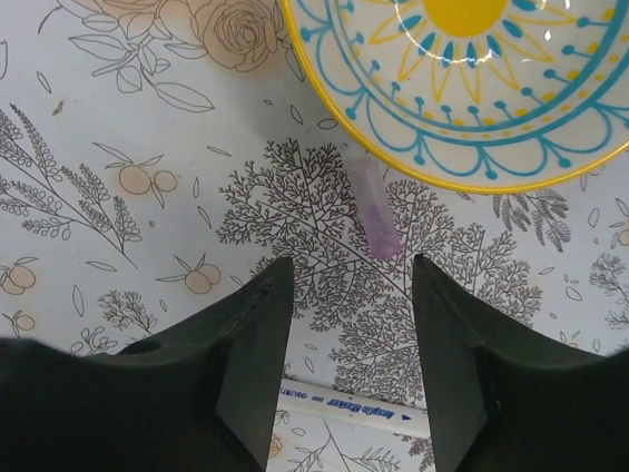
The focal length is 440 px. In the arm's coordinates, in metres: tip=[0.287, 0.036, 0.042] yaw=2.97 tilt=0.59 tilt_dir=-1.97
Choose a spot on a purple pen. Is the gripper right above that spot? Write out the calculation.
Purple pen: pixel (362, 166)
Spot straight below the gripper: (341, 232)
Offset right in the picture ≈ 0.007 m
Offset up in the picture ≈ 0.028 m
Picture right, in the arm's axes = (cos(yaw), sin(yaw)) = (cos(2.97), sin(2.97)) = (-0.985, 0.171)
Picture up, in the arm's axes = (-sin(yaw), cos(yaw)) = (-0.171, -0.985)
Move = offset right · picture right + offset up · picture up = 0.007 · (-0.985, 0.171) + 0.028 · (-0.171, -0.985) = (-0.012, -0.026) m
Target = tip + move = (0.287, 0.036) + (-0.012, -0.026) = (0.275, 0.010) m
Distance to move = √((-0.012)² + (-0.026)²) = 0.029 m
Lined up (within 0.02 m)? 0.029 ≥ 0.02, so no
